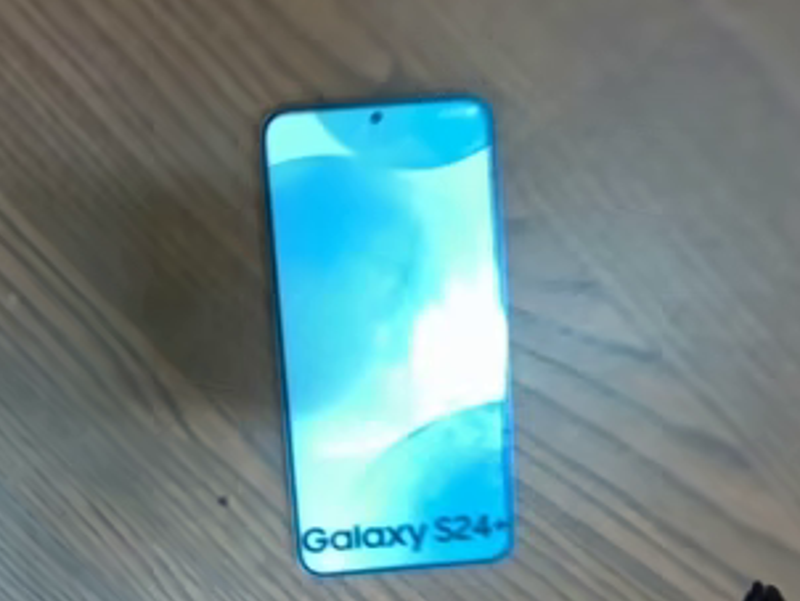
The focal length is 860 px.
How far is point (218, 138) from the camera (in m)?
0.284
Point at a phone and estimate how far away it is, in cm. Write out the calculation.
Position in the image: (380, 165)
Opposite edges: (376, 104), (410, 568)
Apparent size = √((410 − 376)² + (568 − 104)²) = 465 px
True size ≈ 15.7 cm
Depth = focal length × true size ÷ apparent size = 860 × 15.7 ÷ 465 = 29.0 cm
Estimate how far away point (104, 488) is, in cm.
30.0
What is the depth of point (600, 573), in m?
0.308
